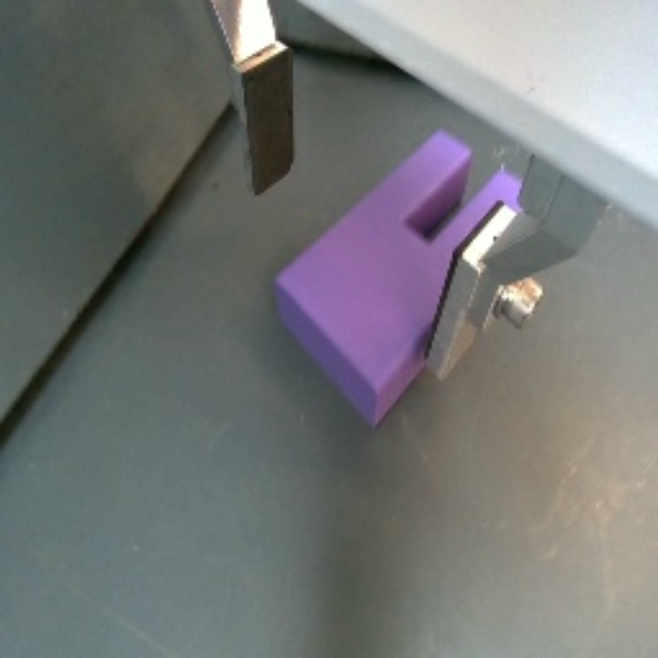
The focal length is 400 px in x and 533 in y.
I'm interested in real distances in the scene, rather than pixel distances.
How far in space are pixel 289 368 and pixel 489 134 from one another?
0.153m

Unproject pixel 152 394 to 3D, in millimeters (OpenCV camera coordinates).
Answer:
(-64, 18, 152)

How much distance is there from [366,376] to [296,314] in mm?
35

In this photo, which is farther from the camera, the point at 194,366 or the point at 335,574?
the point at 194,366

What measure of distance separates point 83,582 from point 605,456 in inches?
6.72

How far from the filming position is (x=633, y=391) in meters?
0.144

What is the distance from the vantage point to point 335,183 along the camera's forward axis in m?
0.204

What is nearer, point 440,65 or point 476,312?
point 440,65

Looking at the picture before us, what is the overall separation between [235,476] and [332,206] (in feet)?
0.354

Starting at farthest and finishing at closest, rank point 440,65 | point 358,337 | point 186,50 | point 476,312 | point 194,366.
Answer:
point 186,50, point 194,366, point 358,337, point 476,312, point 440,65

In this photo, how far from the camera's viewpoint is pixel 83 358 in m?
0.161

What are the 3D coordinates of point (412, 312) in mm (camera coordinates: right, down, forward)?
(32, -5, 140)

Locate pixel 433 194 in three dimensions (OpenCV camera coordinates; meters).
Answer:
(0.047, -0.044, 0.170)

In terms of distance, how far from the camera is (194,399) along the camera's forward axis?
0.150m

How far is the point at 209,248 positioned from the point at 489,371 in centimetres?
12.7

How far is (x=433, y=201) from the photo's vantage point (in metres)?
0.172

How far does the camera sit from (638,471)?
131 mm

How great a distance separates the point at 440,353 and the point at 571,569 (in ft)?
0.200

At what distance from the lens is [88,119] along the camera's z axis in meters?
0.172

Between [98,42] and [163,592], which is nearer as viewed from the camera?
[163,592]

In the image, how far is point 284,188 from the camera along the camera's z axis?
20.4 cm

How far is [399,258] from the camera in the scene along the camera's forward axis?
0.151 m

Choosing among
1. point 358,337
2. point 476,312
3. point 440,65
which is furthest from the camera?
point 358,337
